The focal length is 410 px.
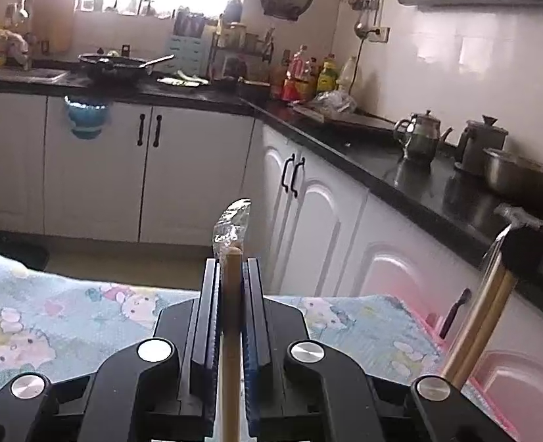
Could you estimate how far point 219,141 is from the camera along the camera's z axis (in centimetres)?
157.9

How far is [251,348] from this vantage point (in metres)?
0.09

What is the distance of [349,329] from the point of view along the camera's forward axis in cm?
60.3

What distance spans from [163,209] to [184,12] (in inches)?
40.26

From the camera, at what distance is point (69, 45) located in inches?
65.11

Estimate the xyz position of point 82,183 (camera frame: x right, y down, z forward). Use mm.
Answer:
(-736, -138, 1460)

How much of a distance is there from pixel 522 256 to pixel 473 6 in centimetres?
143.0

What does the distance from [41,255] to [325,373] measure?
66.05 inches

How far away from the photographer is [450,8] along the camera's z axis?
127.7 centimetres

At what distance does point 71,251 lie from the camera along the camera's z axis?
154.5 cm

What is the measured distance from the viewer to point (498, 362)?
0.53 metres

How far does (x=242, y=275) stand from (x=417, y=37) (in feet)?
5.48

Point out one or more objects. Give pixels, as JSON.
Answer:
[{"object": "black counter", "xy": [460, 192]}]

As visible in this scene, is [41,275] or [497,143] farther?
[497,143]

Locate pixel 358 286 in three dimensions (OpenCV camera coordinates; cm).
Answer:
(20.1, 15.2, 91.5)

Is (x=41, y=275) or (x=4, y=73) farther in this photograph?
(x=4, y=73)

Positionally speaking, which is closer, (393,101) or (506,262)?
(506,262)

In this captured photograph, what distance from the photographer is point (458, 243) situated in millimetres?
621
